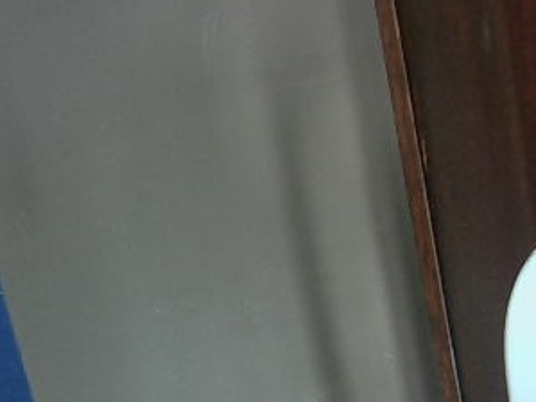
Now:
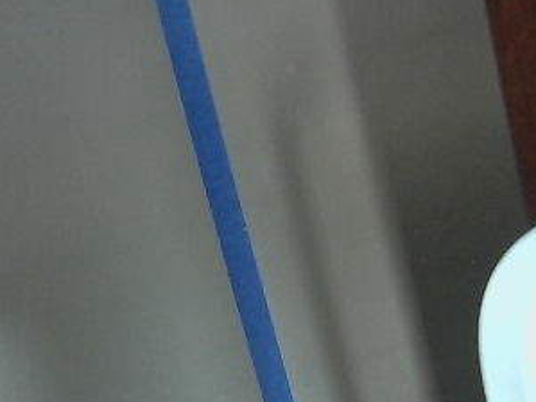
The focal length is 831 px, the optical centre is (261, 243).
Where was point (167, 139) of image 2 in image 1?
out of view
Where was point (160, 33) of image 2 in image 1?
out of view
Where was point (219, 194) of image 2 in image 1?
out of view
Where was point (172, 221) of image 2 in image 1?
out of view
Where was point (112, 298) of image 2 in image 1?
out of view
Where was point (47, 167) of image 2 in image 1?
out of view
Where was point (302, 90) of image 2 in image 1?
[69, 142]
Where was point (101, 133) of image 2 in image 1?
out of view
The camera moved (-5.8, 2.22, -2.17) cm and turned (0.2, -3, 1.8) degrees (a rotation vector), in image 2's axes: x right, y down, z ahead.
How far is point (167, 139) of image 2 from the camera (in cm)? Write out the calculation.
Match in image 1: out of view, so can't triangulate
Depth by eye ≈ 25.9 cm
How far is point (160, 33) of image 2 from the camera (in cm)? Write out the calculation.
Match in image 1: out of view, so can't triangulate
Depth by eye ≈ 25.5 cm
